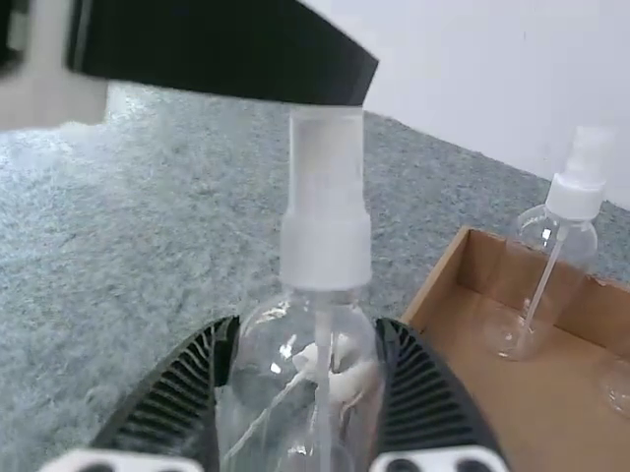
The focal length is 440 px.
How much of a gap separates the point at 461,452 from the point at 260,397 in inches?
2.41

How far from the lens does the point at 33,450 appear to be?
0.223 meters

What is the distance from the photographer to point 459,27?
1.665 ft

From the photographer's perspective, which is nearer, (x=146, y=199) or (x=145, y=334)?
(x=145, y=334)

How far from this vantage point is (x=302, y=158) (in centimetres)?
11.3

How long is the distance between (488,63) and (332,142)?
47.0 cm

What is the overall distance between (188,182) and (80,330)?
16.0 cm

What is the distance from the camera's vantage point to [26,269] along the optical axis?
31.2 cm

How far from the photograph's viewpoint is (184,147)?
43.1 cm

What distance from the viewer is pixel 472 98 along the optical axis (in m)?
0.538

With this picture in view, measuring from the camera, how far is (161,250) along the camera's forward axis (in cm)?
33.1

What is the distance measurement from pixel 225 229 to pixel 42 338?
0.458 ft

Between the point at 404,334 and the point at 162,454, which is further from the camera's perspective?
the point at 404,334

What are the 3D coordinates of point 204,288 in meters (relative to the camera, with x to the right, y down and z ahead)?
(-0.082, 0.036, 0.306)

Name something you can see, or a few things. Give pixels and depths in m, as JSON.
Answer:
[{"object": "bottle", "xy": [302, 372], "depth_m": 0.119}]

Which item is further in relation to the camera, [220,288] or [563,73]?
[563,73]

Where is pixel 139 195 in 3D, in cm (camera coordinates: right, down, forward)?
(-15.6, -3.5, 37.6)

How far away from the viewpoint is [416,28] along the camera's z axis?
53.9cm
